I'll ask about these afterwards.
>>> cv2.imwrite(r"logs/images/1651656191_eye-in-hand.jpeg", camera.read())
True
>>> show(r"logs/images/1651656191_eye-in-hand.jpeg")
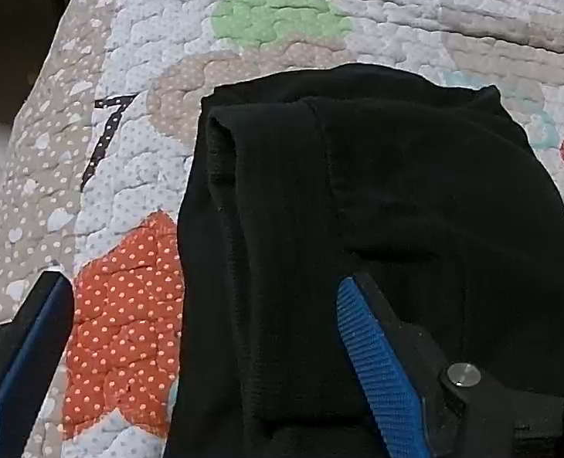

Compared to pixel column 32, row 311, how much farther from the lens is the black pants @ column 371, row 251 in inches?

2.6 inches

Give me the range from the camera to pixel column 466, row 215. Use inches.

6.7 inches

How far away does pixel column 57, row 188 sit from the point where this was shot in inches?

8.8 inches

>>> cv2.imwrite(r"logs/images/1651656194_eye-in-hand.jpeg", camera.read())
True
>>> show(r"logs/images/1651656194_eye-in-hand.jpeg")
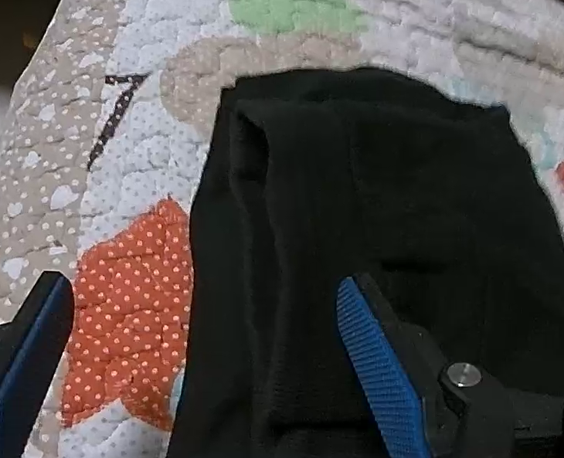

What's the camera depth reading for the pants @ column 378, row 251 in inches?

6.1 inches

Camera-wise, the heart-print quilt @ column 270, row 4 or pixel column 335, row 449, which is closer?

Pixel column 335, row 449

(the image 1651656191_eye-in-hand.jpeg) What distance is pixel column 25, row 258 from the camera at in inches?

8.2 inches

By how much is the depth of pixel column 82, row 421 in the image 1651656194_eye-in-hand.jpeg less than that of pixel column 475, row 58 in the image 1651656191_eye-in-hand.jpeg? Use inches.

6.7 inches

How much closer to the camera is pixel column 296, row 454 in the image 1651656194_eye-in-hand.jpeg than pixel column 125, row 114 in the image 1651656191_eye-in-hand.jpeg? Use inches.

4.1 inches

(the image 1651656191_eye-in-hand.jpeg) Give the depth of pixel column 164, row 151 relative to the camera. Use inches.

9.1 inches

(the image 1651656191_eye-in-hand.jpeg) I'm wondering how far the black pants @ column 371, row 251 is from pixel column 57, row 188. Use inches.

6.4 inches

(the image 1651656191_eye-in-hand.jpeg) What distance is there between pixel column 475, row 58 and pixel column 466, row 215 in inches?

8.6 inches

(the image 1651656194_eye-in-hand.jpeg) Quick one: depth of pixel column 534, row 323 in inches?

6.2 inches

